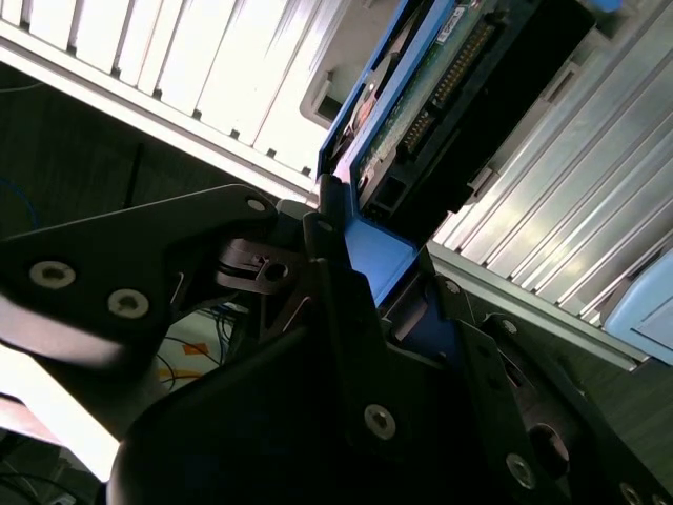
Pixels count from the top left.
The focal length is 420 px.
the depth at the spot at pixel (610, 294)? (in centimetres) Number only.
51.2
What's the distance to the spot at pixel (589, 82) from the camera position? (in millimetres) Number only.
385
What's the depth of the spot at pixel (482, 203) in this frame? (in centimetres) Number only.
44.9
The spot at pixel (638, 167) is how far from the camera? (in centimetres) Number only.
42.8
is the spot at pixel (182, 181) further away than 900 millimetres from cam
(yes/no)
Yes.
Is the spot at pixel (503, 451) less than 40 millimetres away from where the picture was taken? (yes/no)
No.
